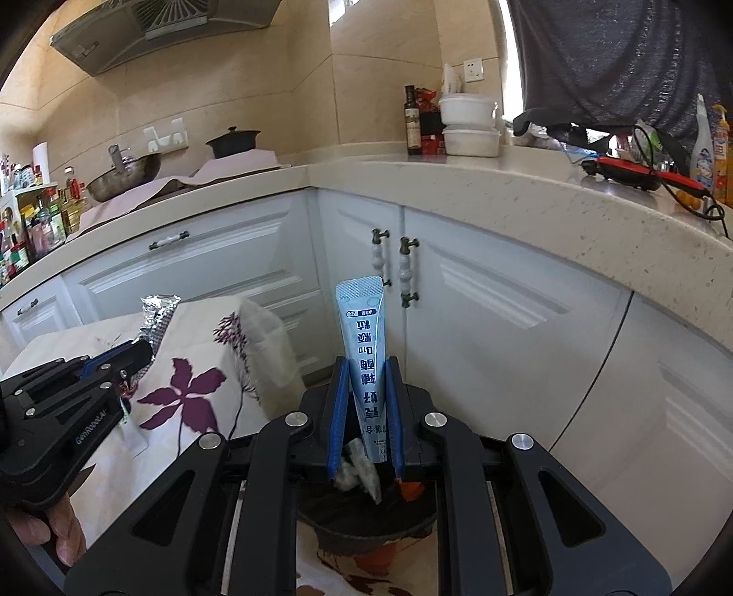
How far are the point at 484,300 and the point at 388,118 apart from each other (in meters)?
0.770

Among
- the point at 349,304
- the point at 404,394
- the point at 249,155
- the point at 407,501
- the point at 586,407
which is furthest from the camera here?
the point at 249,155

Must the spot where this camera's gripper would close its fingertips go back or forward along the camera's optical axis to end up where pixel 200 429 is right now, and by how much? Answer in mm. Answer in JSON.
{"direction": "forward", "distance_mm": 83}

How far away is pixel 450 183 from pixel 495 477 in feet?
0.939

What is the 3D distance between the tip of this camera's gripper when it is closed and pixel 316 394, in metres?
0.038

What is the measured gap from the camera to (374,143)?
820mm

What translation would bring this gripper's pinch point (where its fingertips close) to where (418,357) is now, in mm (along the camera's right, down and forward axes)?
(97, 82, 399)

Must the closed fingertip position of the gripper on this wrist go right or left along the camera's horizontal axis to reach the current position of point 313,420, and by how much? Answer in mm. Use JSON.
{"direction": "left", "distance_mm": 18}

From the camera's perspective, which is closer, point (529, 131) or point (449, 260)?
point (449, 260)

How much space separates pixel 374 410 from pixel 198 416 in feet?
0.708

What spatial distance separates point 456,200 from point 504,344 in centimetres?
18.6

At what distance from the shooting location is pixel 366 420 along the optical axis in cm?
11.3

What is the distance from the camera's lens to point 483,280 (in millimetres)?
329

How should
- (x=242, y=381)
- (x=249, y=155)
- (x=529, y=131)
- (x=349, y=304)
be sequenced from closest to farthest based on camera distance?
(x=349, y=304), (x=242, y=381), (x=529, y=131), (x=249, y=155)

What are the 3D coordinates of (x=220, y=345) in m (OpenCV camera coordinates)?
(-0.191, 0.065, 0.327)

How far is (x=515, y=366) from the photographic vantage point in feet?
1.025

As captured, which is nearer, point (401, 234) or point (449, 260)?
point (449, 260)

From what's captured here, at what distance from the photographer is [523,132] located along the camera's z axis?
60.2cm

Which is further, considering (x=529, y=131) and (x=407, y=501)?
(x=529, y=131)

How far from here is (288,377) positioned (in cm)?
56.2

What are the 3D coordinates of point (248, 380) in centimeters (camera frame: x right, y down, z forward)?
(-17.8, 12.8, 38.6)

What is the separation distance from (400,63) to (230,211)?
757mm

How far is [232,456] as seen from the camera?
6.5 cm

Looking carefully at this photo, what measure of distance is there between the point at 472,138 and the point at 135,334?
3.055 feet

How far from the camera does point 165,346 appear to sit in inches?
12.89

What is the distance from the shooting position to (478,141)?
68.8cm

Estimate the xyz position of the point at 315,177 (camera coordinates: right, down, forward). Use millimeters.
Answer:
(-131, -300, 664)
